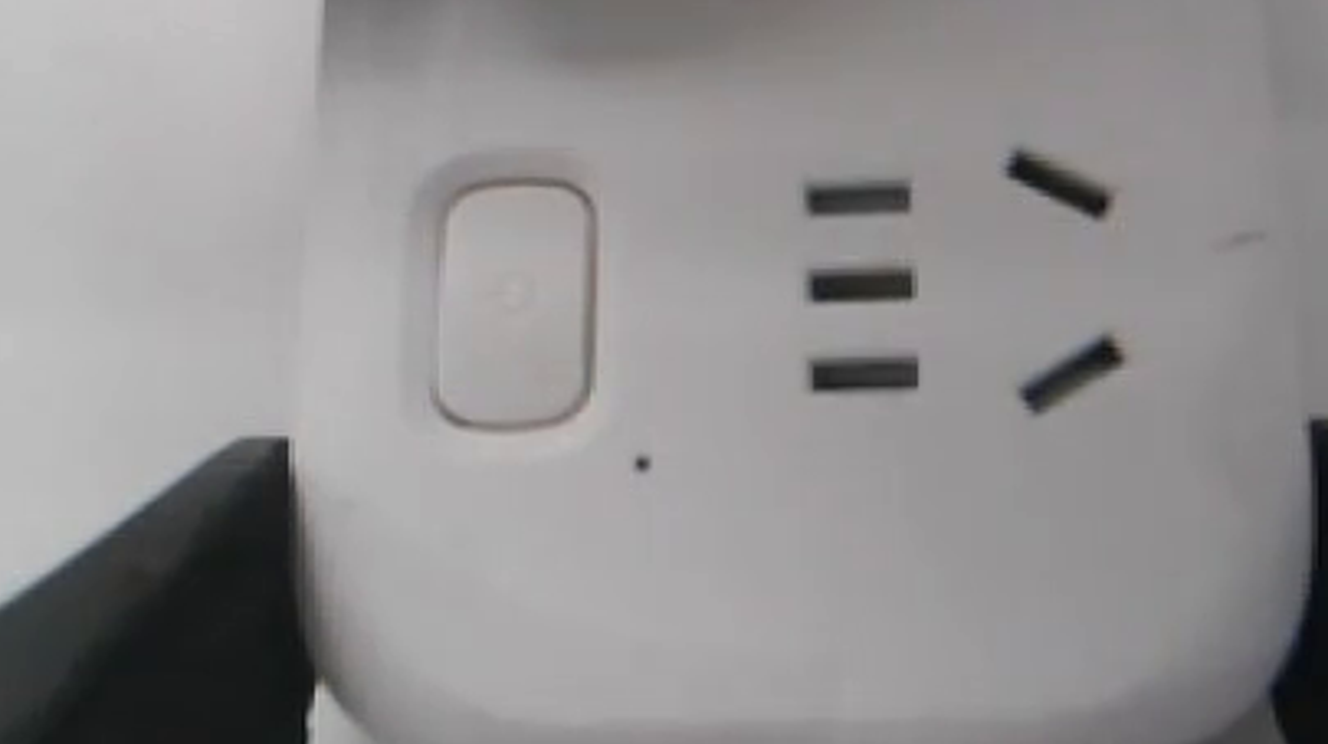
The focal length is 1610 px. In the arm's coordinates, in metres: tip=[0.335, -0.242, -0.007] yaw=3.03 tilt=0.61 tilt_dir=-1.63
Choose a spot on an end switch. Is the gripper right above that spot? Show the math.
End switch: pixel (513, 306)
Spot straight below the gripper: (803, 612)
Error right in the picture ≈ -0.019 m
Error up in the picture ≈ 0.020 m
Picture right, in the arm's axes = (cos(yaw), sin(yaw)) = (cos(3.03), sin(3.03)) = (-0.994, 0.111)
Picture up, in the arm's axes = (-sin(yaw), cos(yaw)) = (-0.111, -0.994)
Move = error right × picture right + error up × picture up = -0.019 × (-0.994, 0.111) + 0.020 × (-0.111, -0.994) = (0.017, -0.022) m
Goal = tip + move = (0.335, -0.242) + (0.017, -0.022) = (0.352, -0.264) m
Distance to move = √(0.017² + (-0.022)²) = 0.028 m
Lined up (within 0.02 m)? 0.028 ≥ 0.02, so no
